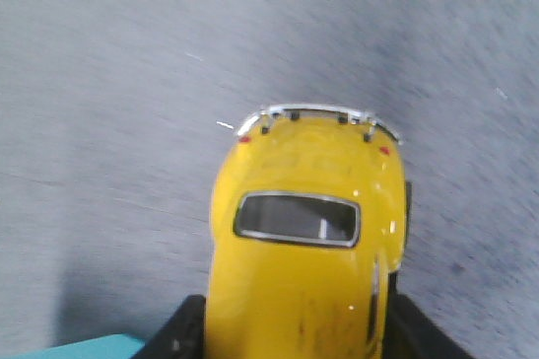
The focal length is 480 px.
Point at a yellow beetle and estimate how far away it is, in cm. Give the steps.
Position in the image: (310, 212)
Endpoints: (209, 285), (386, 294)
Size in the image = √((386 - 209)² + (294 - 285)²) = 177 px
Physical size ≈ 3.7 cm
Depth = focal length × physical size / size in the image = 480 × 3.7 / 177 = 10.0 cm
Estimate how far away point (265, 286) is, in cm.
9.5
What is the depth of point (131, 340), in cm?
32.4
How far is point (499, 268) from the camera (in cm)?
25.3
